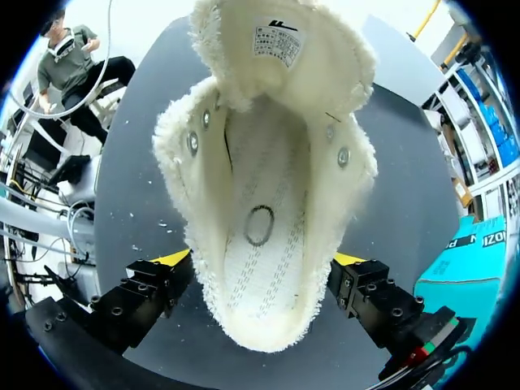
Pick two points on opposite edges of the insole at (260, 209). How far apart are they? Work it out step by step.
Actual size ≈ 5.7 cm
Endpoints: (234, 209), (304, 210)
Apparent size = √((304 - 234)² + (210 - 209)²) = 70 px
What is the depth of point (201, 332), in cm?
10.8
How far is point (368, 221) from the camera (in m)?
0.157
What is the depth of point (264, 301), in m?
0.115
